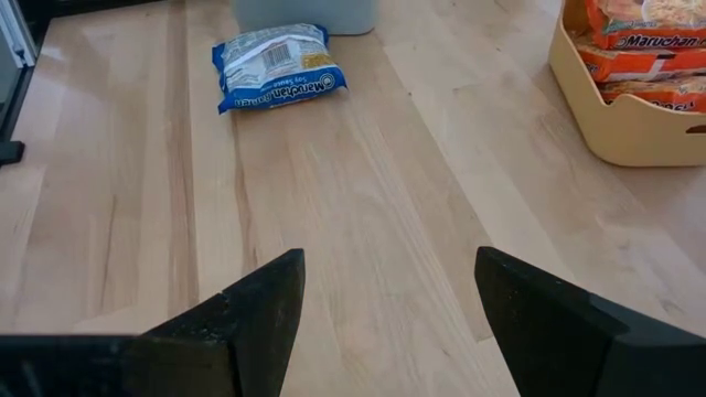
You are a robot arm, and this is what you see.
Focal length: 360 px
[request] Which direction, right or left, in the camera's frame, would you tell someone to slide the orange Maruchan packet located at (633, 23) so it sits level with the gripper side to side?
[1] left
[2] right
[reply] 1
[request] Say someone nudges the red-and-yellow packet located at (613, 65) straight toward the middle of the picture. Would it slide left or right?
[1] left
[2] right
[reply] 1
